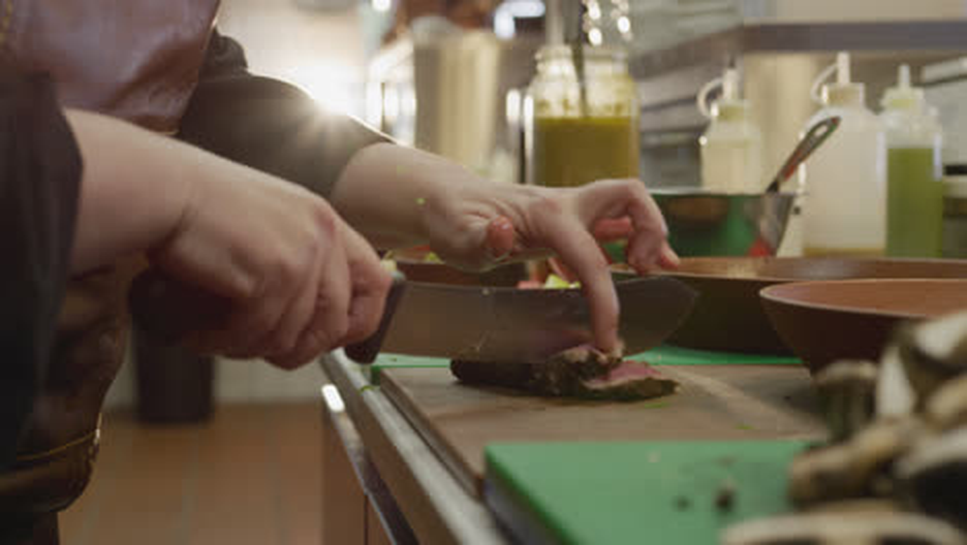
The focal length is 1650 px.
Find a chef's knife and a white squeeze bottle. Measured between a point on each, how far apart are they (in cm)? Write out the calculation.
Chef's knife: at (455, 316), depth ≈ 112.9 cm
White squeeze bottle: at (846, 174), depth ≈ 157.4 cm
Offset across the image ≈ 38.6 cm
Depth offset = 157.4 − 112.9 = 44.5 cm
Straight-line distance = √(offset across the image² + depth offset²) = √(38.6² + 44.5²) = 58.9 cm
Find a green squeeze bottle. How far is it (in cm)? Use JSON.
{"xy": [912, 172], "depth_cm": 164.0}
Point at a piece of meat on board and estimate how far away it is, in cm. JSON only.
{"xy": [571, 376], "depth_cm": 108.6}
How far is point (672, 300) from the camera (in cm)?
116.7
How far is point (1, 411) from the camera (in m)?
0.828
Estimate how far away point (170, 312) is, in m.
0.946
